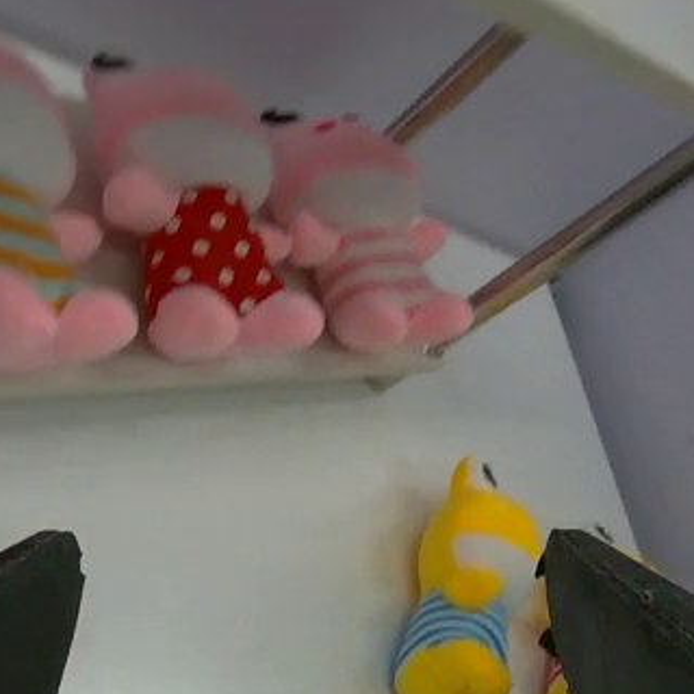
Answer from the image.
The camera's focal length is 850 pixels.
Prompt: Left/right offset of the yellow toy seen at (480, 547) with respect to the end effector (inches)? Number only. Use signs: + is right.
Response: +4

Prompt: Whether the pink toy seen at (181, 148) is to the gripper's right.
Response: no

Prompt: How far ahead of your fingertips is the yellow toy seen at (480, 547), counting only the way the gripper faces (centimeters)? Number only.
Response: 24

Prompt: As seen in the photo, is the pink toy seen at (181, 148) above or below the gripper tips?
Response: above

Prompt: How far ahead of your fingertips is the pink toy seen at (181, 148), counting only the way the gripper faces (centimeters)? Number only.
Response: 33

